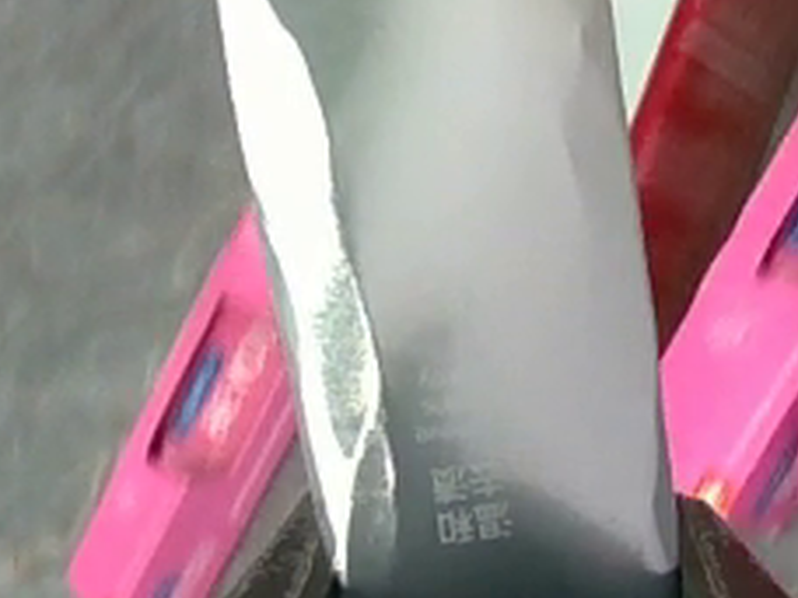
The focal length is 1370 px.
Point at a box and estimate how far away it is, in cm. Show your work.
Position in the image: (407, 124)
Opposite edges: (241, 150), (619, 99)
Apparent span = √((619 - 241)² + (150 - 99)²) = 381 px
Real span ≈ 3.5 cm
Distance = focal length × real span / apparent span = 1370 × 3.5 / 381 = 12.6 cm
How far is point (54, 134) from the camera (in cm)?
58.4
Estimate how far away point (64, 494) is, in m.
0.534
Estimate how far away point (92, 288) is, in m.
0.547
